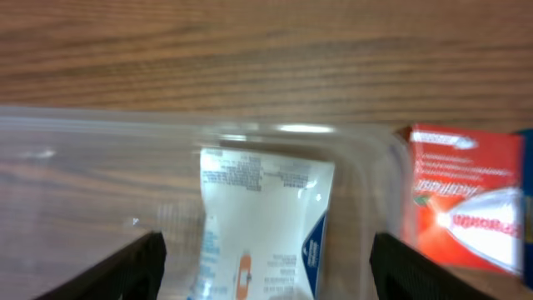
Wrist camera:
Of the container @ (101, 167) and the red Panadol box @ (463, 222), the manipulator's fingertips sit nearer to the red Panadol box.
